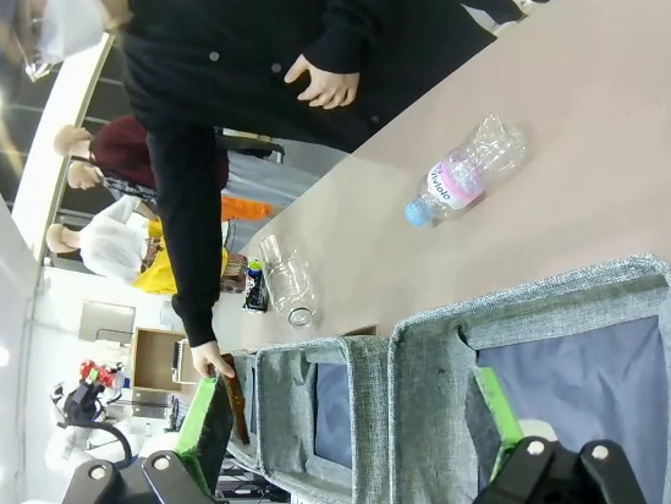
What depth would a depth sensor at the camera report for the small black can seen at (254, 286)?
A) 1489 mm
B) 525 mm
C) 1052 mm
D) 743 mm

C)

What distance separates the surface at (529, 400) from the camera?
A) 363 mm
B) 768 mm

A)

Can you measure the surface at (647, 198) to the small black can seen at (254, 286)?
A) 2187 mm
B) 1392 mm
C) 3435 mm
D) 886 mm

D)

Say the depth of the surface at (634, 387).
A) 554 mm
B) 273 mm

B)

